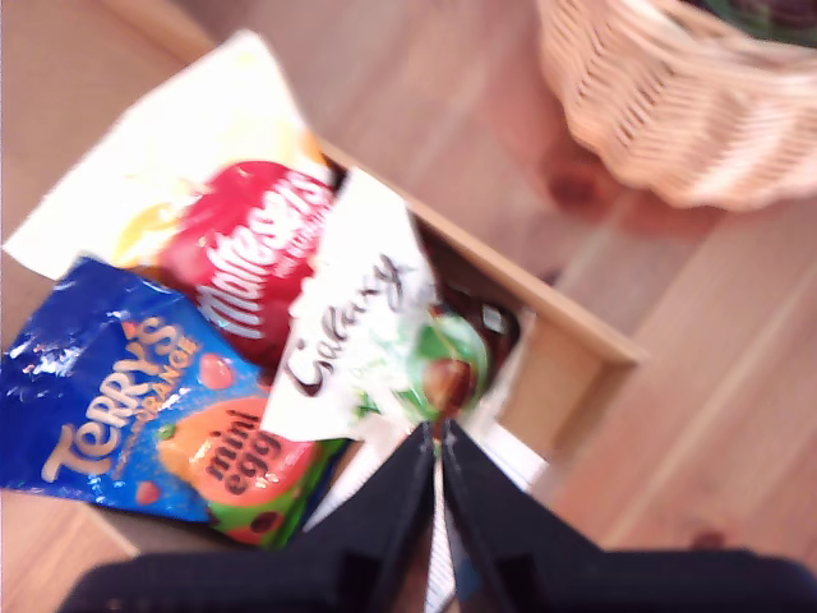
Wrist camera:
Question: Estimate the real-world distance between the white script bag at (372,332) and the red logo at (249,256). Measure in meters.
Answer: 0.064 meters

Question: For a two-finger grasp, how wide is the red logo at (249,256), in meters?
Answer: 0.057 meters

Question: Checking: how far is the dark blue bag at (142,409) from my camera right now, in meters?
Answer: 0.261 meters

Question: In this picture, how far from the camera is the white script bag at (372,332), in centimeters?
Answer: 24.7 centimeters

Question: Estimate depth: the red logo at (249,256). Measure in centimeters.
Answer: 25.5 centimeters

